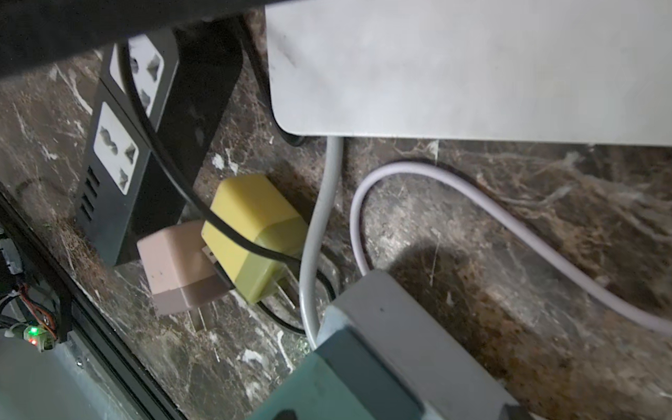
The actual distance between pixel (337,263) and pixel (101,355) is close to 33.3 cm.
The actual distance between pixel (513,368) and pixel (221,396) is close to 21.8 cm.
The actual distance between pixel (667,393) and pixel (36,400) is close to 72.3 cm.
As for pixel (36,400) and pixel (337,263), the farther away is pixel (36,400).
In camera coordinates, pixel (667,393) has a depth of 9.7 cm.
Of pixel (221,396) and pixel (513,368), the one in front from the camera's view is pixel (513,368).
